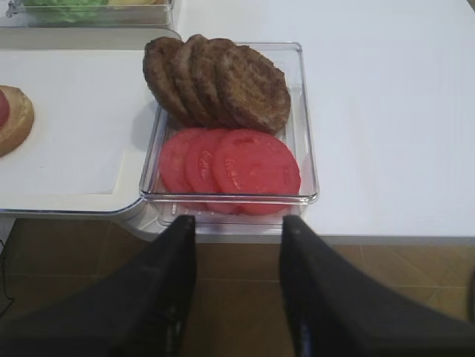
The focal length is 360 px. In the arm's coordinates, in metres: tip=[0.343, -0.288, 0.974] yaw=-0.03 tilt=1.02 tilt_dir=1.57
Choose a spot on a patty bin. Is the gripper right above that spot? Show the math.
Patty bin: at (306, 142)
Spot straight below the gripper: (248, 343)
Gap right in the picture ≈ 0.061 m
Gap up in the picture ≈ 0.183 m
Picture right, in the arm's axes = (cos(yaw), sin(yaw)) = (cos(-0.03), sin(-0.03)) = (1.000, -0.030)
Picture up, in the arm's axes = (-sin(yaw), cos(yaw)) = (0.030, 1.000)
Move = gap right · picture right + gap up · picture up = 0.061 · (1.000, -0.030) + 0.183 · (0.030, 1.000) = (0.066, 0.181) m
New position = tip + move = (0.343, -0.288) + (0.066, 0.181) = (0.409, -0.107) m
Distance to move = √(0.066² + 0.181²) = 0.193 m
Lined up (within 0.02 m)? 0.193 ≥ 0.02, so no
